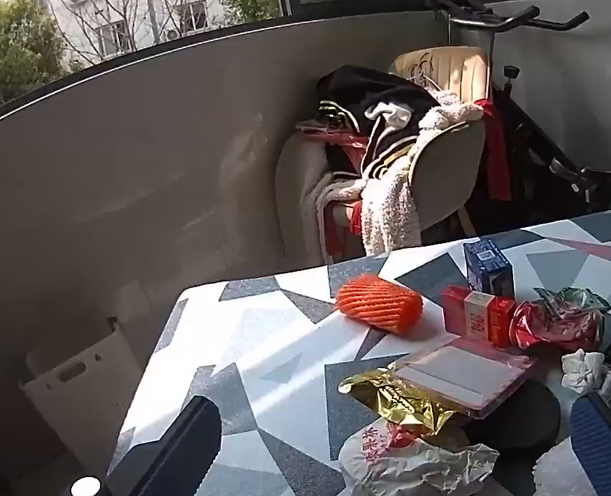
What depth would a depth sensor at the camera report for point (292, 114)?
about 139.6 cm
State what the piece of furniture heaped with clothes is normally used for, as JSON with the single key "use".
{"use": "sitting on"}
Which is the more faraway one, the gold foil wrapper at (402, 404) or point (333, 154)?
point (333, 154)
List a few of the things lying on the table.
Orange foam netting, small boxes, gold foil, crumpled wrappers
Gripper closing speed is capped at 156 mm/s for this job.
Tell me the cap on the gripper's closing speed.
The gripper's closing speed is capped at 156 mm/s.
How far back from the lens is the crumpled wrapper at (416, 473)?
about 29.6 cm
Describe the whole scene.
A table with a geometric-patterned cover stands in the sunlight, holding small boxes, wrappers and other bits of packaging. Behind it, a chair is piled with clothes beside a curved wall, with what looks like an exercise bike to the right. Trees and a building can be seen through the window at the top left.
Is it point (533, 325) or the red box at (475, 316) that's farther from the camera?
the red box at (475, 316)
